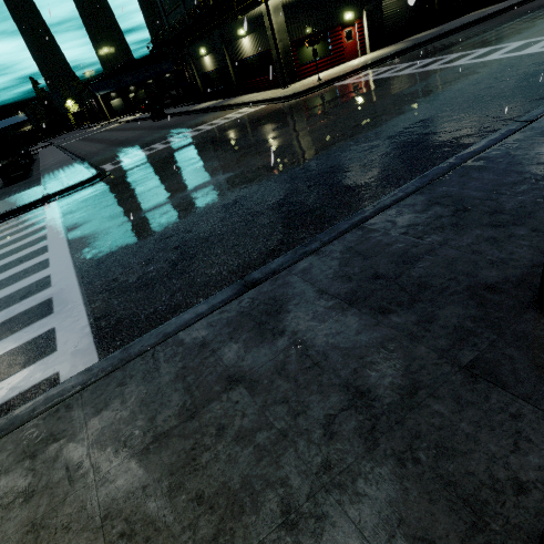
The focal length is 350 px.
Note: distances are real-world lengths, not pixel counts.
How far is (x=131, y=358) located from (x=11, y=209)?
15.8m

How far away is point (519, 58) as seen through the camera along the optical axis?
504 inches

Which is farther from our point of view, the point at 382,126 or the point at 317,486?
the point at 382,126

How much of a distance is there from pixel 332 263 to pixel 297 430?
2.35 metres

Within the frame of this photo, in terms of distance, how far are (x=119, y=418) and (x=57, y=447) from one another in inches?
23.3

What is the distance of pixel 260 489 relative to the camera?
7.47ft

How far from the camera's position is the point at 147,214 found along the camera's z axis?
32.4 feet

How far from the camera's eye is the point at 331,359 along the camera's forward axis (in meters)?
3.09

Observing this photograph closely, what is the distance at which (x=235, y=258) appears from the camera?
5986 millimetres

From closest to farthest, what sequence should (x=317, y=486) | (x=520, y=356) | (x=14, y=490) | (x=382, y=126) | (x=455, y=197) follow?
(x=317, y=486) → (x=520, y=356) → (x=14, y=490) → (x=455, y=197) → (x=382, y=126)

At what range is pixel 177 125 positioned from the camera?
95.3ft

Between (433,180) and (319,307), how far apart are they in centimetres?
329

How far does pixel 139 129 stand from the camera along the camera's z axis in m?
38.8

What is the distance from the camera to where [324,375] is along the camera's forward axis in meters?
2.96

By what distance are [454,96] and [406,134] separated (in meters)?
3.20

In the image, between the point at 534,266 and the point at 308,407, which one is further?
the point at 534,266

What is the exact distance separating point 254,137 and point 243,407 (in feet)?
44.6

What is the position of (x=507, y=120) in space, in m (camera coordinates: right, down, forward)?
(5.04, -3.20, 7.83)

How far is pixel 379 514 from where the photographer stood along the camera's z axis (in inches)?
77.0

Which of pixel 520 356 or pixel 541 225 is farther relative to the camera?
pixel 541 225

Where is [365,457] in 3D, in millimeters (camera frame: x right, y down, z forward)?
(620, 1237, 2266)

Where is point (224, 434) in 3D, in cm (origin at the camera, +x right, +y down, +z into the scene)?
(-38, 130, 273)

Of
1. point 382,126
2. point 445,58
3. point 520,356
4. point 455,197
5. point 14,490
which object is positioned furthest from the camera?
point 445,58
